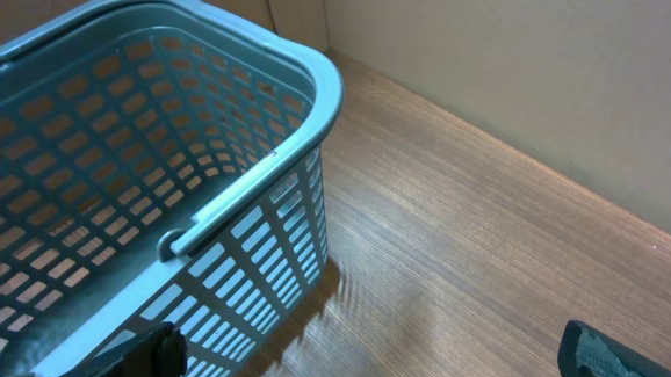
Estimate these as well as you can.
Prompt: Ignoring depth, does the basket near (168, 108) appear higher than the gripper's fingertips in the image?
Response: yes

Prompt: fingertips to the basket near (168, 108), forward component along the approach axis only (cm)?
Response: ~37.5 cm

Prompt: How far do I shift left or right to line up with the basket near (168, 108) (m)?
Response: 0.239 m to the left

